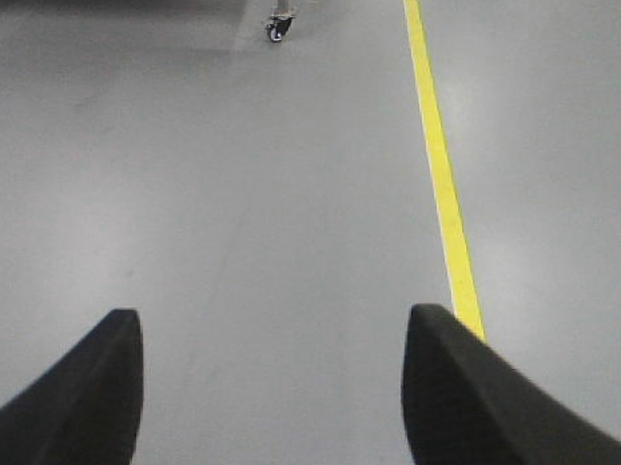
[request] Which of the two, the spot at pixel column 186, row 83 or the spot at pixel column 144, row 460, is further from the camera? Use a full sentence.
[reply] Of the spot at pixel column 186, row 83 and the spot at pixel column 144, row 460, the more distant from the viewpoint is the spot at pixel column 186, row 83.
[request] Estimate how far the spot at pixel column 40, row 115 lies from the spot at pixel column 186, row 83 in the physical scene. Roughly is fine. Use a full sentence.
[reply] The actual distance between the spot at pixel column 186, row 83 and the spot at pixel column 40, row 115 is close to 0.5 meters.
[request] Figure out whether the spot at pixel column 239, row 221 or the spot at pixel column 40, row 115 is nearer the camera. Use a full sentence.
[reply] Between the spot at pixel column 239, row 221 and the spot at pixel column 40, row 115, the nearer to the camera turns out to be the spot at pixel column 239, row 221.
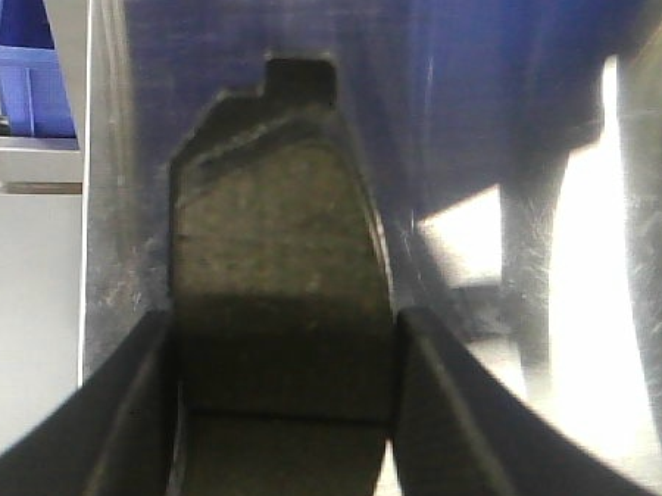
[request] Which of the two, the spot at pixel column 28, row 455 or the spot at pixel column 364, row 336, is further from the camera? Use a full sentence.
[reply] Of the spot at pixel column 28, row 455 and the spot at pixel column 364, row 336, the more distant from the viewpoint is the spot at pixel column 364, row 336.
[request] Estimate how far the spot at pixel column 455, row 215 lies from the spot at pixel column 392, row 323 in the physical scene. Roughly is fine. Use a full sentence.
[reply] The actual distance between the spot at pixel column 392, row 323 and the spot at pixel column 455, row 215 is close to 0.3 meters.
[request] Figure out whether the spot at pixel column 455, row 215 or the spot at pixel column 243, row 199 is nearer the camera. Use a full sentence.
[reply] Between the spot at pixel column 455, row 215 and the spot at pixel column 243, row 199, the nearer to the camera turns out to be the spot at pixel column 243, row 199.
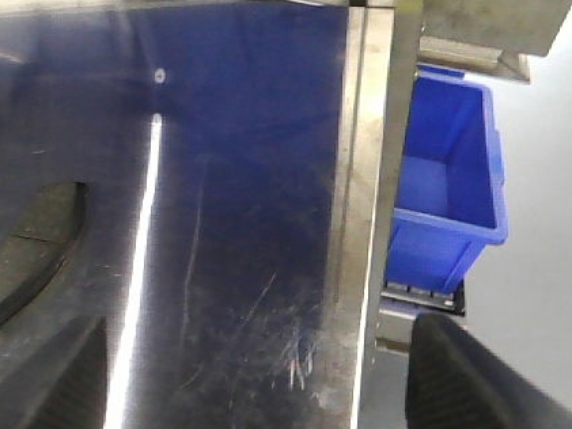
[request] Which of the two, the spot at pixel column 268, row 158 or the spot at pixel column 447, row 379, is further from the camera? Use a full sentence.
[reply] Of the spot at pixel column 268, row 158 and the spot at pixel column 447, row 379, the more distant from the viewpoint is the spot at pixel column 268, row 158.
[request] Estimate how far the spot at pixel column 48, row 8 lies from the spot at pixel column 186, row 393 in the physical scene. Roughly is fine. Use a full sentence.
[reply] The actual distance between the spot at pixel column 186, row 393 and the spot at pixel column 48, row 8 is close to 0.4 meters.
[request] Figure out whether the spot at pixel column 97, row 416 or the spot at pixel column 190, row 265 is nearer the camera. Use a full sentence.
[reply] Between the spot at pixel column 97, row 416 and the spot at pixel column 190, row 265, the nearer to the camera turns out to be the spot at pixel column 97, row 416.
